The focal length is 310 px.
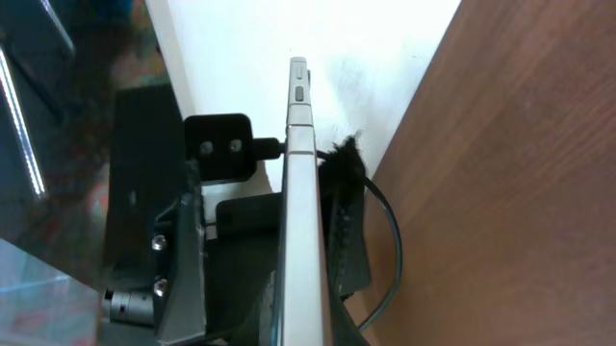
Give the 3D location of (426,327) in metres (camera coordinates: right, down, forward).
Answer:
(0.237, 0.303, 0.604)

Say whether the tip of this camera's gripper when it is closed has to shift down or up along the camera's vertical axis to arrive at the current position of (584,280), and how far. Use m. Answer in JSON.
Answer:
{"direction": "down", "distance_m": 0.074}

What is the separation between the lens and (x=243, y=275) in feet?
0.539

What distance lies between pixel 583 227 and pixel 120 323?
1.370 ft

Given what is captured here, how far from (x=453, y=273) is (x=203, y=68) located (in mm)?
495

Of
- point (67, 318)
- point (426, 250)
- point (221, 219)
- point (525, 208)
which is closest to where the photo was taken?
point (221, 219)

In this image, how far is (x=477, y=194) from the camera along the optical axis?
1.425ft

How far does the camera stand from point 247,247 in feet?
0.580

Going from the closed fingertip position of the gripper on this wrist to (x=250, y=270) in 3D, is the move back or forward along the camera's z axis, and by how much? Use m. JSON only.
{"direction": "forward", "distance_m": 0.071}

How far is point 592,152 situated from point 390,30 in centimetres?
27.6

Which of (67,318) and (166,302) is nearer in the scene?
(166,302)

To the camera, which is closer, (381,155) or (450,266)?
(450,266)

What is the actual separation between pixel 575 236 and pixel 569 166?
0.072 m

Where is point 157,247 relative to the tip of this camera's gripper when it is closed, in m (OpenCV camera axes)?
(-0.068, 0.000, 0.050)

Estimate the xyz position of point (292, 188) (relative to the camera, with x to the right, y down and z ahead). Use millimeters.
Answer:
(-4, 5, 97)

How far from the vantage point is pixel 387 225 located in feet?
2.329

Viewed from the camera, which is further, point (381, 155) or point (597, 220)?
point (381, 155)

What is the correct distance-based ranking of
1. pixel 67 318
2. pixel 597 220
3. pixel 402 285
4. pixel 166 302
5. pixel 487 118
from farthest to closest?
pixel 67 318
pixel 402 285
pixel 487 118
pixel 597 220
pixel 166 302

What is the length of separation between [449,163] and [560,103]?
0.185m

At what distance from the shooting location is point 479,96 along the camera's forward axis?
40.9 centimetres

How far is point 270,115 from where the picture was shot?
0.526m

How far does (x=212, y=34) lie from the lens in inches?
15.09

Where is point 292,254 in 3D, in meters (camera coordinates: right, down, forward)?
(-0.003, 0.021, 0.079)

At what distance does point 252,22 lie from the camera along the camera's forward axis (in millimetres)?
383

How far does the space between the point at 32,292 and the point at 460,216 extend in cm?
242.9

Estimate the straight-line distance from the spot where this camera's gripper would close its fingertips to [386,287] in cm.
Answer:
73.6

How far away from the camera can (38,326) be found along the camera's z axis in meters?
1.817
